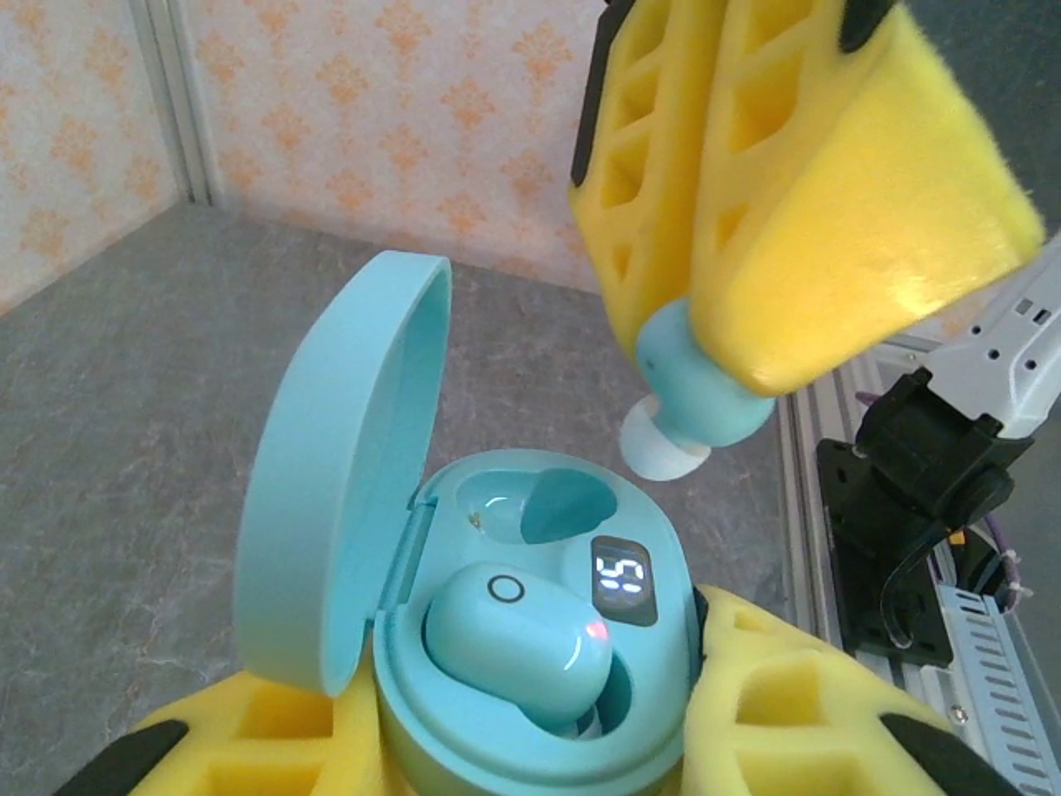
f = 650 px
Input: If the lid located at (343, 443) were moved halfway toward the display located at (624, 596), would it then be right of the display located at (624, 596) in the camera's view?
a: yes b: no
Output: b
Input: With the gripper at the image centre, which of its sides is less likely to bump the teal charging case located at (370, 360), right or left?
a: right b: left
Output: a
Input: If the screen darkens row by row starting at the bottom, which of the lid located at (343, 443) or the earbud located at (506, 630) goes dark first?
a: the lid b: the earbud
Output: b
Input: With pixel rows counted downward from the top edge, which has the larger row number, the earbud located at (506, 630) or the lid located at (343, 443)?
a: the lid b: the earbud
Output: b
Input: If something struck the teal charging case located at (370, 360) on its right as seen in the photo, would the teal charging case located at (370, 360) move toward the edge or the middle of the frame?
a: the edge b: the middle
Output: a
